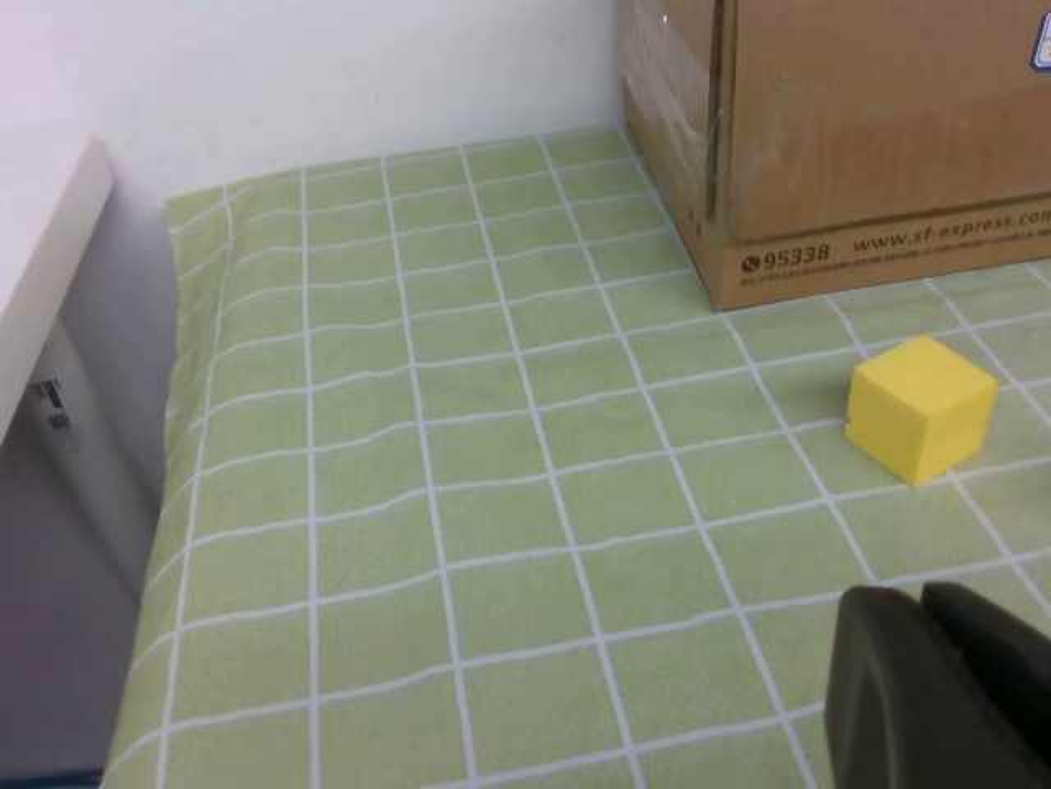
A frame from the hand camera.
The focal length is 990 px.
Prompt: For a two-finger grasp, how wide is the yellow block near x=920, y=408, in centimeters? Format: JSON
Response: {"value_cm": 5.7}

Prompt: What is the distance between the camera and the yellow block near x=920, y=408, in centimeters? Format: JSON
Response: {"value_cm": 35.8}

